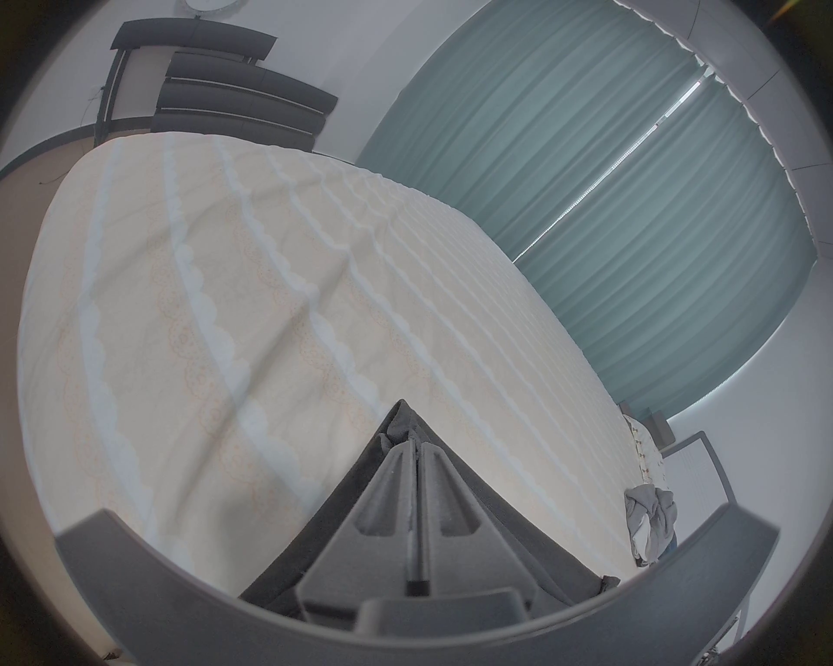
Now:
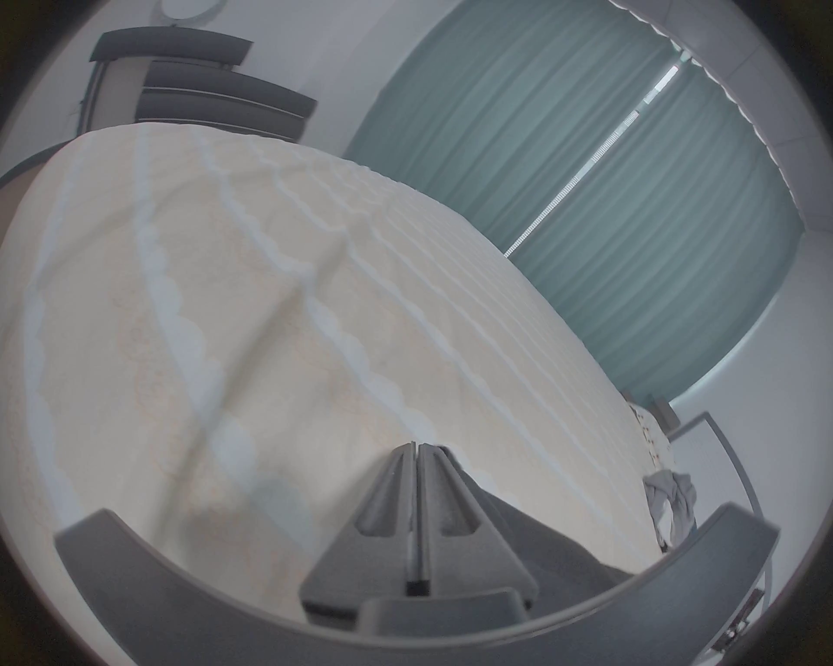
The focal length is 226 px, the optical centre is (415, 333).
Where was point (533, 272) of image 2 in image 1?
[540, 280]
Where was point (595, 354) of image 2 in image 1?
[597, 365]
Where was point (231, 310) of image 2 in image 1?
[254, 322]
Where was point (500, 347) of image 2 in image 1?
[480, 357]
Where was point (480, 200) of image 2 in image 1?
[493, 205]
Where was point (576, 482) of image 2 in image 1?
[537, 485]
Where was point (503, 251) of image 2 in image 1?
[511, 257]
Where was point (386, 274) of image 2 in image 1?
[380, 289]
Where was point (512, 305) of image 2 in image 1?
[506, 316]
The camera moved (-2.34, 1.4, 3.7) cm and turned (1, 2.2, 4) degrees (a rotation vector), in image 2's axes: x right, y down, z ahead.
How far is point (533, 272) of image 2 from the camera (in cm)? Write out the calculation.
Match in image 1: (540, 280)
Lens distortion: too large to triangulate
Depth by eye ≈ 131.9 cm
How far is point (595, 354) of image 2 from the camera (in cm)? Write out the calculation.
Match in image 1: (597, 365)
Lens distortion: too large to triangulate
Depth by eye ≈ 128.0 cm
